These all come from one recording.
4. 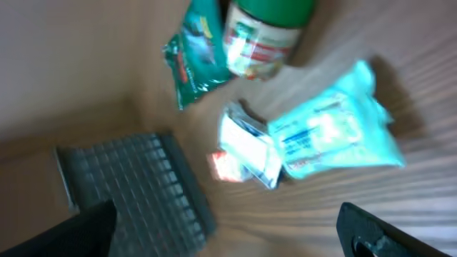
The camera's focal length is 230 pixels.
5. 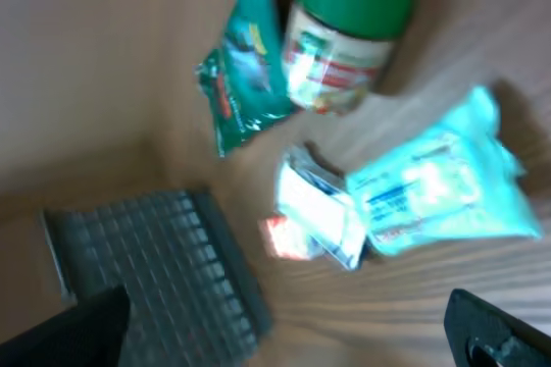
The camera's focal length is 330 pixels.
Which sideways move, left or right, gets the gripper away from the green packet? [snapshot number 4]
left

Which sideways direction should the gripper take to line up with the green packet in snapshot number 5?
right

